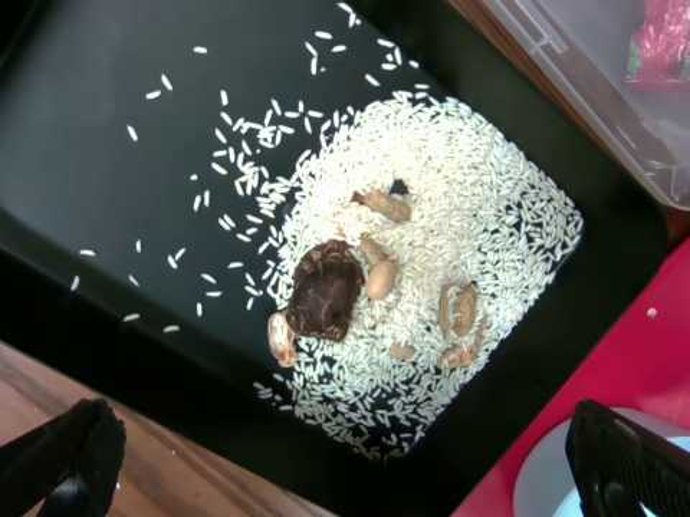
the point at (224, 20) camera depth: 7.2 in.
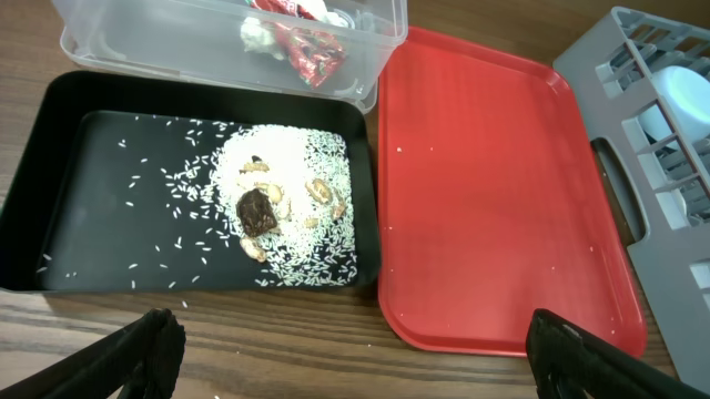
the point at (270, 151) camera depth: 14.0 in.
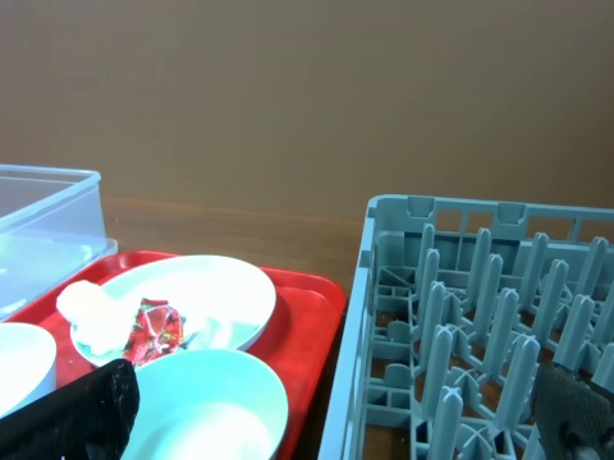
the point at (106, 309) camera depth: 14.9 in.
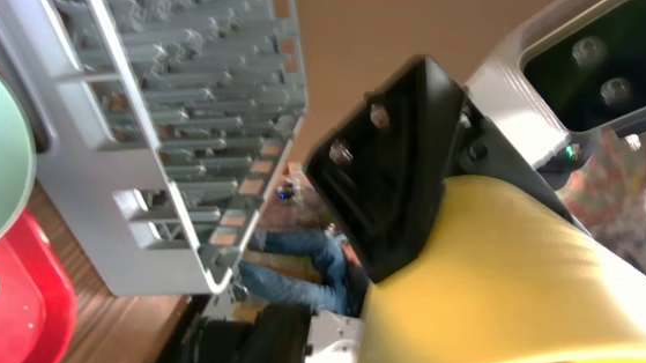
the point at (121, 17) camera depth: 14.2 in.
